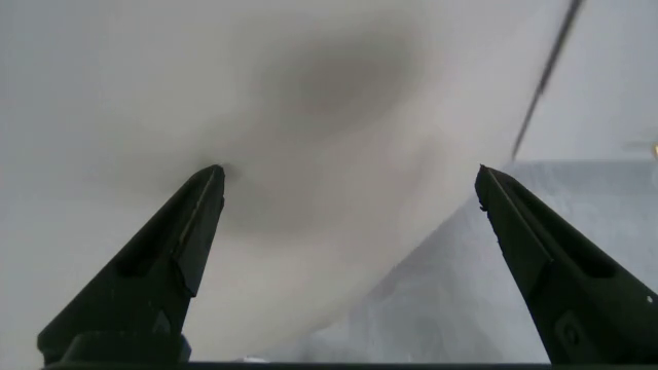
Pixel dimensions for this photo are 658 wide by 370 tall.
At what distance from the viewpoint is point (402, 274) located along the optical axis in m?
0.66

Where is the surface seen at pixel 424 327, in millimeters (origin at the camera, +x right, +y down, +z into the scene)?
(180, 265, 618)

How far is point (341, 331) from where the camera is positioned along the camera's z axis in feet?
2.23

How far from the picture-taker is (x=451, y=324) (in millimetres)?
600

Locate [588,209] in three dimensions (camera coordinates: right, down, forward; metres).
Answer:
(0.442, 0.041, 0.560)

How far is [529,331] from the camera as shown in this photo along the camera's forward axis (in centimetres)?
55.2

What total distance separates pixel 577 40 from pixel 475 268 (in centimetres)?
46.7

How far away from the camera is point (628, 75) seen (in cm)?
25.0

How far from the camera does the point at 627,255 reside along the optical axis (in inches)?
20.67

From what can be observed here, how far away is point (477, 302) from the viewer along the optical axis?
1.946 feet

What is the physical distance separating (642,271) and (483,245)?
0.23 meters

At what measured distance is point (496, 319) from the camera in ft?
1.89

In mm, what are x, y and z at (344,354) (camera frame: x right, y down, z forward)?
(35, 335, 658)

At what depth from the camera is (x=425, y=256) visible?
0.65 metres
